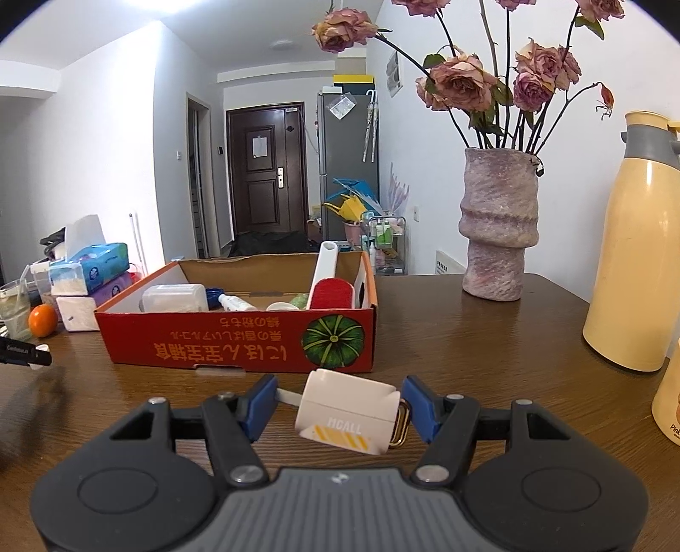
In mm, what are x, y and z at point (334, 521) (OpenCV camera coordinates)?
(-1, 35, 43)

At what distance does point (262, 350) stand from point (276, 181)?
4.517 metres

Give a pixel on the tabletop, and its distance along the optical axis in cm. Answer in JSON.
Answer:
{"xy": [488, 339], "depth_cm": 35.7}

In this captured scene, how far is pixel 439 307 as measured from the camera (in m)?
0.451

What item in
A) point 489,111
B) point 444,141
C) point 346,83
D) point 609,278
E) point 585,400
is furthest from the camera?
point 346,83

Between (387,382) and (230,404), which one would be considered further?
(387,382)

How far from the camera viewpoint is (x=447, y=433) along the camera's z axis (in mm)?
72

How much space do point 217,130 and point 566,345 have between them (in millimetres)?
4623

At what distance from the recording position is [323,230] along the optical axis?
120.14 inches

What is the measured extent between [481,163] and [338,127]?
2.633 metres

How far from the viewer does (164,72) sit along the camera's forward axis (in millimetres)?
1965

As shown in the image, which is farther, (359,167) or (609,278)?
(359,167)

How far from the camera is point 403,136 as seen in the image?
1857 millimetres

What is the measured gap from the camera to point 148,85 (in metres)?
1.827

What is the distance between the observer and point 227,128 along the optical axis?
12.811 ft

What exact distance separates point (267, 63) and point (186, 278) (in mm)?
4316

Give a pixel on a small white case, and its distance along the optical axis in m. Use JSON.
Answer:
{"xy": [347, 412], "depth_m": 0.121}

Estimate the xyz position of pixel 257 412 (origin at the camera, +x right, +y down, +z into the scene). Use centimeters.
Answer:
(-2.8, 3.6, 10.0)

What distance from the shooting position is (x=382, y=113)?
7.670 feet
